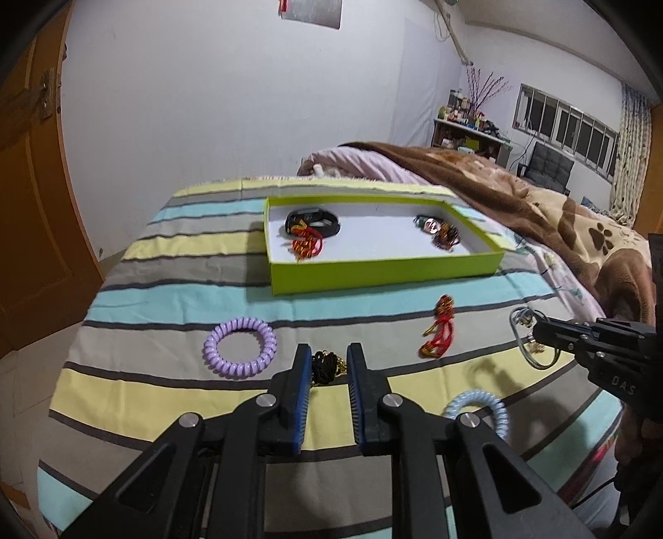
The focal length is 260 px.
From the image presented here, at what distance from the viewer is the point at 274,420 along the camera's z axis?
0.231 feet

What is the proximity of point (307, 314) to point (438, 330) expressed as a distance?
115mm

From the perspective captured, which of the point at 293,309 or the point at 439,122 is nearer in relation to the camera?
the point at 293,309

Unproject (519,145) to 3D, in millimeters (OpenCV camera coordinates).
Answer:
(1865, -1352, 1676)

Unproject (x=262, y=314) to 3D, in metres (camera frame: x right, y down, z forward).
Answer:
(-0.054, 0.024, 0.205)

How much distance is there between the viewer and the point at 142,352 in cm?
15.8

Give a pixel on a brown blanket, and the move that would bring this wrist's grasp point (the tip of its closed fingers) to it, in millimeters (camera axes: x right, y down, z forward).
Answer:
(538, 199), offset (858, -381, 594)

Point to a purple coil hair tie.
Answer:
[239, 346]

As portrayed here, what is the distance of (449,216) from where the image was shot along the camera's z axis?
1.174 feet

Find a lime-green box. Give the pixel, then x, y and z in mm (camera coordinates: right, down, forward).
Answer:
(385, 272), at (53, -11, 230)

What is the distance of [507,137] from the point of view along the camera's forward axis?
172.5 centimetres

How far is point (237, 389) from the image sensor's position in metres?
0.152

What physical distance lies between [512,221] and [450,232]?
0.456 meters

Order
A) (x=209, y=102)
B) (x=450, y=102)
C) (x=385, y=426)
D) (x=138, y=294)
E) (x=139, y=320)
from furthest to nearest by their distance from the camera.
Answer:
1. (x=450, y=102)
2. (x=209, y=102)
3. (x=138, y=294)
4. (x=139, y=320)
5. (x=385, y=426)

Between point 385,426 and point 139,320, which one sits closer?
point 385,426

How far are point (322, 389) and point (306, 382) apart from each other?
3.00 inches

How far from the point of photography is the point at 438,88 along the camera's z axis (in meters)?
1.683

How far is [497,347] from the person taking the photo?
193 millimetres

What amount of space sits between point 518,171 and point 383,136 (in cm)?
131.2

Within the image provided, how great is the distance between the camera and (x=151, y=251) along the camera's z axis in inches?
10.11
